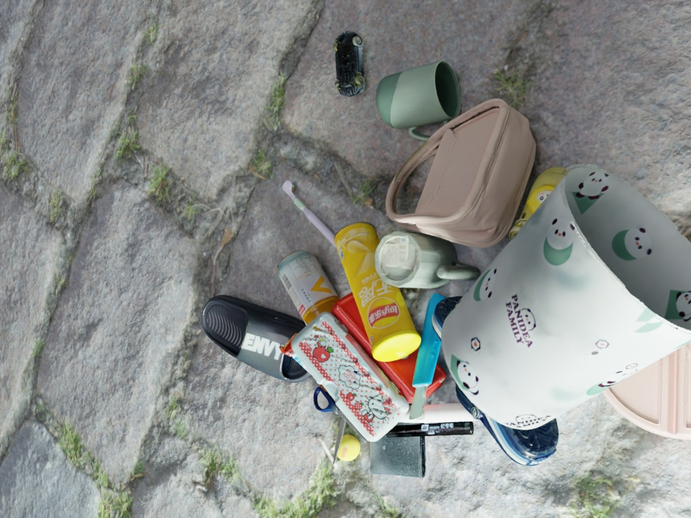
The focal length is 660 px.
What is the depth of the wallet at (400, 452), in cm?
101.7
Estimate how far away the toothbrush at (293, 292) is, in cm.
110.5
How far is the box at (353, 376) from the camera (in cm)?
97.8
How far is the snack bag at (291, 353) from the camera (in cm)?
106.3
